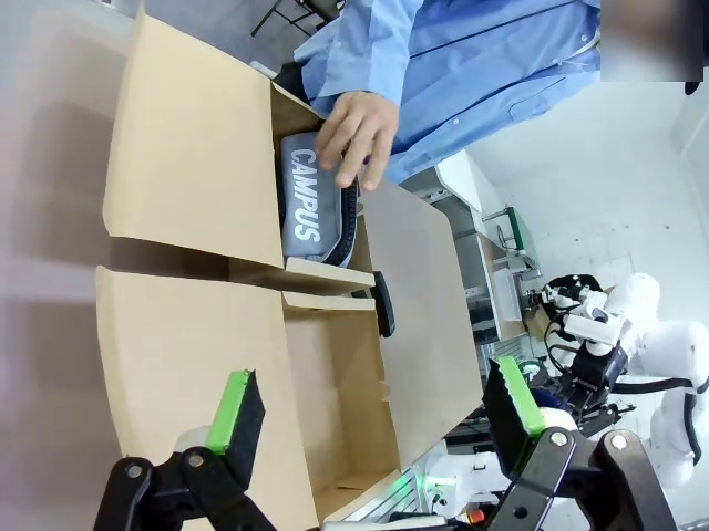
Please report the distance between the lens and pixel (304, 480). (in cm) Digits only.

33

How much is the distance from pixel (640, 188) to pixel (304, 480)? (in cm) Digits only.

354

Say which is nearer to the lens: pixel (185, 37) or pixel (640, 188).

pixel (185, 37)

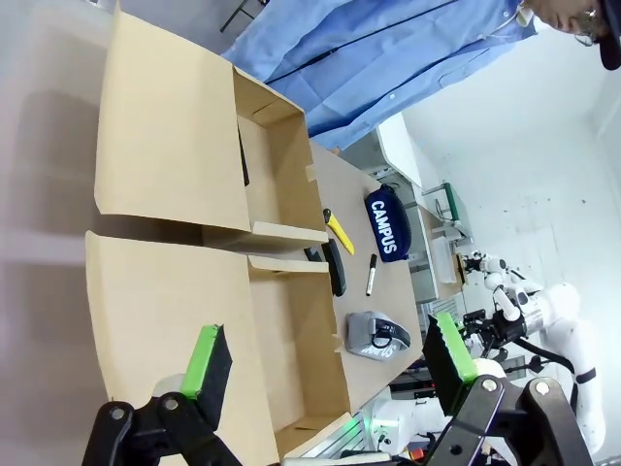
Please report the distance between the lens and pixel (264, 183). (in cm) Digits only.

59

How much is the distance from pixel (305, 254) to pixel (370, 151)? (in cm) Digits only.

103

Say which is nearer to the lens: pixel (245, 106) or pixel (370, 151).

pixel (245, 106)

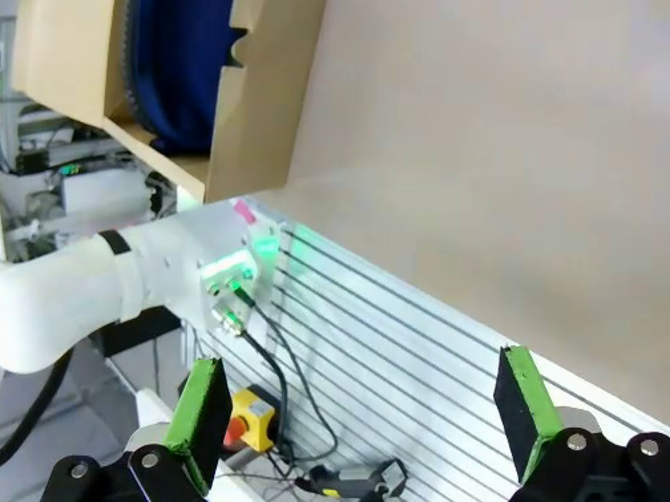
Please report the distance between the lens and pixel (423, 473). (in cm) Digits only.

59

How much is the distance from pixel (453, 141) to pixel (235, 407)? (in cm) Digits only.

59

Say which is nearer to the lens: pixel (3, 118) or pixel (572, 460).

pixel (572, 460)

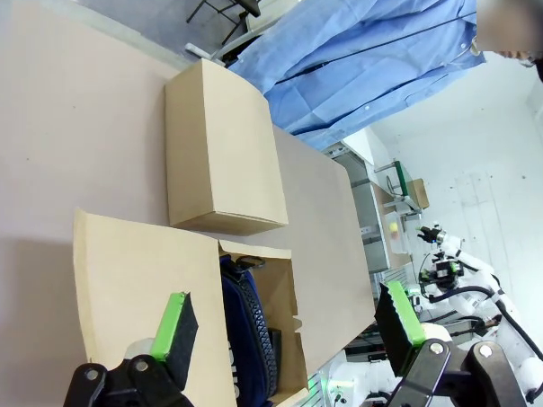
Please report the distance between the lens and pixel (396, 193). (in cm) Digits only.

237

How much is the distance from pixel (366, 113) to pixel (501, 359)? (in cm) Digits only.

84

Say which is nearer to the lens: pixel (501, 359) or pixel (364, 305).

pixel (501, 359)

